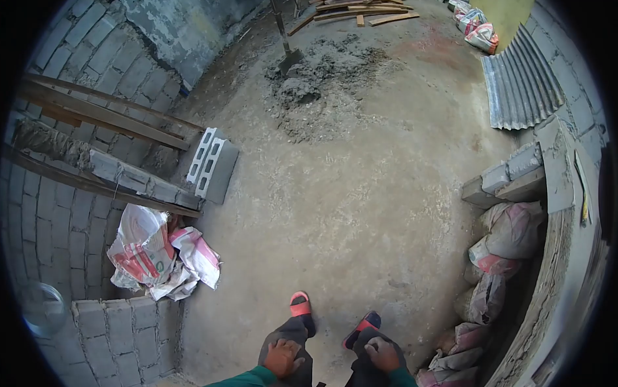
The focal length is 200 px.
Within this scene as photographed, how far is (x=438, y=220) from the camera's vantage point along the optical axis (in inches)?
38.90

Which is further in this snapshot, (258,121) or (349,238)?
(258,121)

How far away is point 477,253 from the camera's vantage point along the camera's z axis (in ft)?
2.460

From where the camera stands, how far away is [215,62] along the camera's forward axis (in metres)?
1.828

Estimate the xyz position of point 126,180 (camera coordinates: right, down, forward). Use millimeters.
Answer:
(-885, -66, 669)

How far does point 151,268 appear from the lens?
961 mm

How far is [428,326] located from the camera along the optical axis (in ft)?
2.759

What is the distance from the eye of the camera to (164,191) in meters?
0.956

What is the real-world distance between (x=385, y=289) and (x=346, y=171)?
0.720 m

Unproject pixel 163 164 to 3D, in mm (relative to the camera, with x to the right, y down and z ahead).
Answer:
(-1412, -285, 1570)

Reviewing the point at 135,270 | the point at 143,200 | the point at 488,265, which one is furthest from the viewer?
the point at 135,270

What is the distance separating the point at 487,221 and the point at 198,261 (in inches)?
73.30

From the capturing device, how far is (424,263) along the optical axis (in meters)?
0.954

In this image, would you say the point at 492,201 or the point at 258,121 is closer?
the point at 492,201

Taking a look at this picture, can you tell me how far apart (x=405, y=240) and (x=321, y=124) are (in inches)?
33.90

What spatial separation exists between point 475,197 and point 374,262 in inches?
27.31

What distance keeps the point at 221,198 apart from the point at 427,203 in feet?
4.291

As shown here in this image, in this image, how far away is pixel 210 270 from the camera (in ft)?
3.926

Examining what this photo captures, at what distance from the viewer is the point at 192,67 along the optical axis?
1.650 metres

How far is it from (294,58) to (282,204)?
3.566 ft

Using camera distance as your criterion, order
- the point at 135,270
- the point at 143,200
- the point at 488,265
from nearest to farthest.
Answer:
the point at 488,265, the point at 143,200, the point at 135,270

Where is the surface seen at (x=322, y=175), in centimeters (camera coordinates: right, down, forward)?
(8.1, -10.9, 118.1)

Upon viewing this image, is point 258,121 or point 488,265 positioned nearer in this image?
point 488,265
